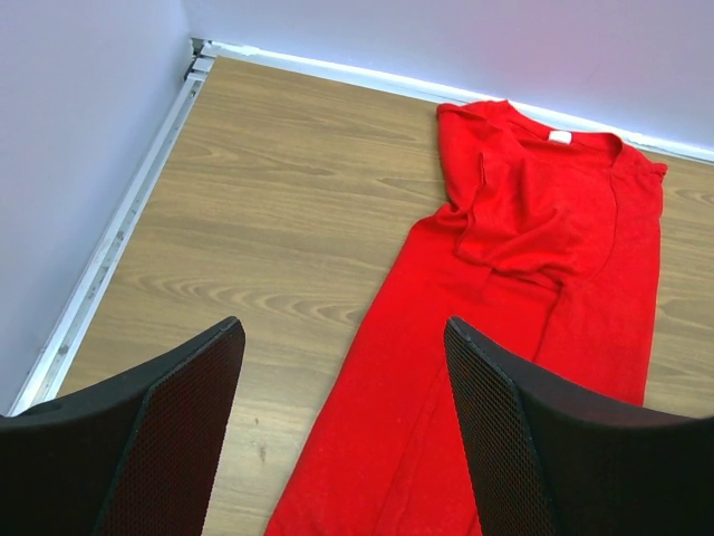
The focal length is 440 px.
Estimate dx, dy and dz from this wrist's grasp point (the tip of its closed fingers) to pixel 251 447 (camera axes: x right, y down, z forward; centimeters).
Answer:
(-8.1, 12.1, 20.0)

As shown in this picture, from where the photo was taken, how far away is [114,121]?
447 mm

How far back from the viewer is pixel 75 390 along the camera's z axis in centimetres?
35.2

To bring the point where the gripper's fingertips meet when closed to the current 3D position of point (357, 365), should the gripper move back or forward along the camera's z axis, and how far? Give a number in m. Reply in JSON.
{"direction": "forward", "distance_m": 0.238}

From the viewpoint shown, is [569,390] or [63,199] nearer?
[569,390]

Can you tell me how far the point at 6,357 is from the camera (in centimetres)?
36.2

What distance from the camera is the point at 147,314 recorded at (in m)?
0.388

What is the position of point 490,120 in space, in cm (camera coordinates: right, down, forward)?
(16.0, -18.8, 53.3)

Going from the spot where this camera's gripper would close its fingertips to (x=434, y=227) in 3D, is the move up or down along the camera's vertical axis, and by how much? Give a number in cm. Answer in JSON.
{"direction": "up", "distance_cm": 6.7}

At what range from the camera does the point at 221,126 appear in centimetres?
49.7

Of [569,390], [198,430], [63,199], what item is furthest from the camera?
[63,199]

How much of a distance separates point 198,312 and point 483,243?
0.951 ft

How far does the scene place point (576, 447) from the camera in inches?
2.40

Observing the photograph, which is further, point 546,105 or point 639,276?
point 546,105

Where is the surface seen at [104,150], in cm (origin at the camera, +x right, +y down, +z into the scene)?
(-26.1, -12.6, 44.2)

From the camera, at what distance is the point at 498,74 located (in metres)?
0.556

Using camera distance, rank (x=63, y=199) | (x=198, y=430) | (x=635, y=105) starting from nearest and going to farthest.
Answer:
(x=198, y=430), (x=63, y=199), (x=635, y=105)

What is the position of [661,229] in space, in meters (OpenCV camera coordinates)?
(0.358, -0.052, 0.514)

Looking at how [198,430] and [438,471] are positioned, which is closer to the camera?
[198,430]

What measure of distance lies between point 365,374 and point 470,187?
0.238m

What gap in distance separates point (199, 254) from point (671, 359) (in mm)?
480

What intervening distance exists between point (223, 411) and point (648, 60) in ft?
2.004

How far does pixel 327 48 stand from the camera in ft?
1.853

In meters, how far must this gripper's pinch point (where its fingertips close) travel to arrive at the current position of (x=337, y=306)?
0.266

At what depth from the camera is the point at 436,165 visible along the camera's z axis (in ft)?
1.680

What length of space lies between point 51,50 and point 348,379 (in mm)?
362

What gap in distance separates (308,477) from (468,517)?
13.2 centimetres
